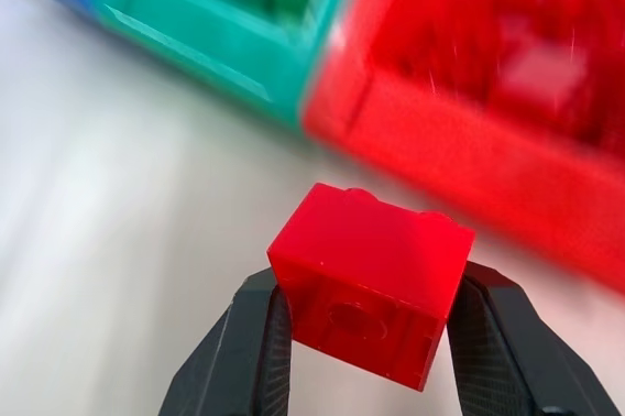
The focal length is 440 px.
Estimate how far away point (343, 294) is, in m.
0.08
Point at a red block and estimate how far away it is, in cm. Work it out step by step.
Position in the image: (370, 284)
Endpoints: (270, 247), (450, 309)
Size in the image = sqrt((450 - 270)^2 + (309 - 247)^2) = 190 px
Actual size ≈ 3.4 cm
Depth = focal length * actual size / size in the image = 440 * 3.4 / 190 = 7.9 cm
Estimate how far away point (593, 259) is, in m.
0.10
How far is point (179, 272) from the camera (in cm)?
14.4
